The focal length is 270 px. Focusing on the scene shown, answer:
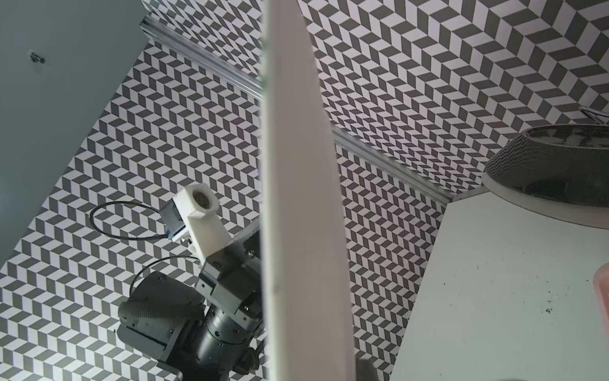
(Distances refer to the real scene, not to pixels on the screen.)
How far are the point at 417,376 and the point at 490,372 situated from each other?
0.599 feet

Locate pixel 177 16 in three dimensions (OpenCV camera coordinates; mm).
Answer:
(-292, -374, 675)

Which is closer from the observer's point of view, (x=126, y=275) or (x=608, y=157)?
(x=608, y=157)

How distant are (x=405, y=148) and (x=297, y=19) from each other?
0.671 metres

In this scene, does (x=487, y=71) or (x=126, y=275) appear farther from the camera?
(x=126, y=275)

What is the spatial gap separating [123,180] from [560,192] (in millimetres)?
805

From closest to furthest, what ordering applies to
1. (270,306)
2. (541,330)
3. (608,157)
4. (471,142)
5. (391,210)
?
(270,306) → (608,157) → (541,330) → (471,142) → (391,210)

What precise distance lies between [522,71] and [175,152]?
72.1 centimetres

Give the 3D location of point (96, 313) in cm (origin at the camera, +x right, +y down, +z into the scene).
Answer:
(-47.0, 26.2, 60.8)

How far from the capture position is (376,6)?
0.416 meters

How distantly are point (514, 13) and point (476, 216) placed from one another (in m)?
0.397

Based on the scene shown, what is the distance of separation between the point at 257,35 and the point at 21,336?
0.790 metres

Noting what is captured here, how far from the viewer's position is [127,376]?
59.7 cm

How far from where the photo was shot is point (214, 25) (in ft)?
2.138

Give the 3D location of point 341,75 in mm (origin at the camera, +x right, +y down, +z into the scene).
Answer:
(82, -226, 587)

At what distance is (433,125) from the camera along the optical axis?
575 mm

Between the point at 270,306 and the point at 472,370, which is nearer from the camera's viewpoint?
the point at 270,306

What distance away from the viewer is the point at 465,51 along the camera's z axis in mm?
407

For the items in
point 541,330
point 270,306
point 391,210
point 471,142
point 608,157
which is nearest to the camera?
point 270,306

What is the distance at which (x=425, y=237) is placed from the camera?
780 mm

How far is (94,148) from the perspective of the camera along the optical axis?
2.166 ft

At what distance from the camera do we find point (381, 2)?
40.7 cm

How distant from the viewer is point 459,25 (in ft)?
1.252
